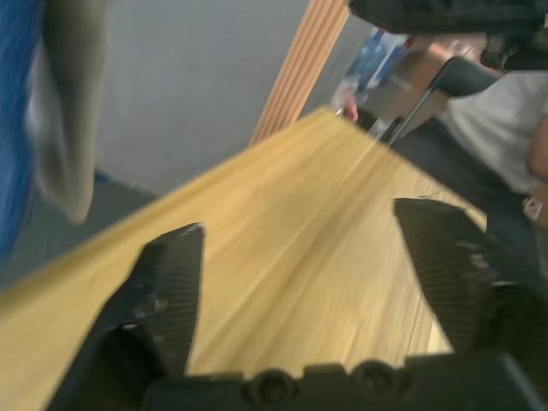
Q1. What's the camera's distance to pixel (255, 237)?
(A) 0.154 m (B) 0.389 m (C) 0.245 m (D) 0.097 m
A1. C

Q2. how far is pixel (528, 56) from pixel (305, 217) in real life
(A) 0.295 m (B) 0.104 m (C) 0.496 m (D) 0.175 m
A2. D

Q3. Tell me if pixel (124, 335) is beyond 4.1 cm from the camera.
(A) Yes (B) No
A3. A

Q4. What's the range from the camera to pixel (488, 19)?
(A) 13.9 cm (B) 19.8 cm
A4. A

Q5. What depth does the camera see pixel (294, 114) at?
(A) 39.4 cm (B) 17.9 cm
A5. A

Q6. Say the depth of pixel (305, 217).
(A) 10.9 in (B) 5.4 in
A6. A

